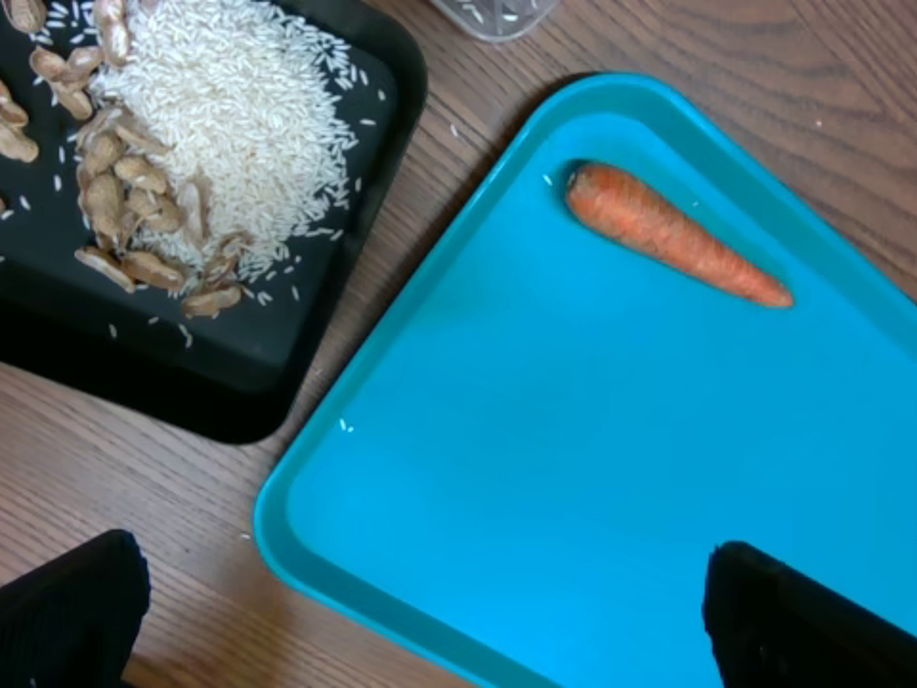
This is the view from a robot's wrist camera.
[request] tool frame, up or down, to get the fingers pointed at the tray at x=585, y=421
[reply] Down
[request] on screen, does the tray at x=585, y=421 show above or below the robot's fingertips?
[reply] Above
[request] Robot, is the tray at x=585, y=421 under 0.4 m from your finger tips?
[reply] Yes
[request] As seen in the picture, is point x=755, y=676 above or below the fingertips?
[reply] Below
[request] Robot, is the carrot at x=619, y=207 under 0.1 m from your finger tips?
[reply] No
